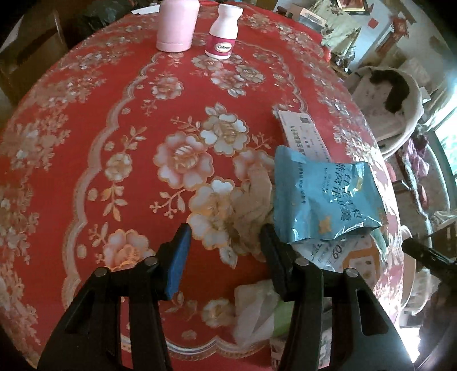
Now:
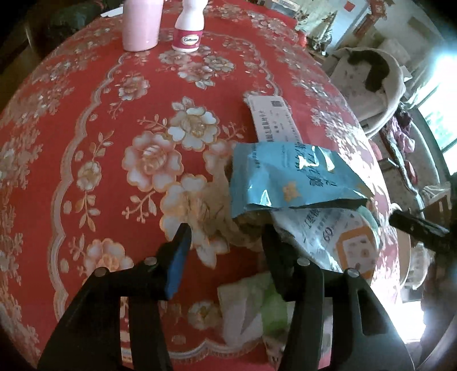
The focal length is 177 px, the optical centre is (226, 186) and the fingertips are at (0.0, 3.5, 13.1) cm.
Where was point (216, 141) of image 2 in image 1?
[245, 149]
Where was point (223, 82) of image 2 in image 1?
[253, 93]
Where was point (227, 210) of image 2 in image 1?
[252, 215]
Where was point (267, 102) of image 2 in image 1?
[297, 118]
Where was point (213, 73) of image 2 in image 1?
[244, 82]
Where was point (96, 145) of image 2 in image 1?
[128, 138]
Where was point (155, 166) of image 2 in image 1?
[187, 166]
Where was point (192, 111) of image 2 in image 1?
[224, 117]
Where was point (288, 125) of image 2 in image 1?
[317, 141]
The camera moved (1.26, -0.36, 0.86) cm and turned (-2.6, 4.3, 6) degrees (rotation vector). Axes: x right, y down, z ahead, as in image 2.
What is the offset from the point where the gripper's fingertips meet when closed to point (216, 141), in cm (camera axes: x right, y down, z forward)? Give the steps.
In image 1: (245, 149)
Lens distortion: too large to triangulate
Depth ≈ 17.6 cm
Right of the camera = (x - centre x) * depth / focal length = (216 - 226) * 17.6 / 177 = -1.0 cm
Down from the camera = (y - centre y) * depth / focal length = (141 - 186) * 17.6 / 177 = -4.5 cm
Offset = (right, down, depth) - fingertips = (-1.0, -4.5, 17.6) - (0.0, 3.5, 13.1) = (-1.0, -8.0, 4.5) cm
Between the fingers? no
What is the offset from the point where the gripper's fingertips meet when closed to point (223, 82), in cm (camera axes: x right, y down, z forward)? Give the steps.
In image 1: (253, 93)
Lens distortion: too large to triangulate
Depth ≈ 22.1 cm
Right of the camera ≈ -0.4 cm
Down from the camera ≈ -14.8 cm
Offset = (right, down, depth) - fingertips = (-0.4, -14.8, 22.1) - (0.0, 3.5, 13.1) = (-0.4, -18.3, 9.0) cm
Between the fingers? no
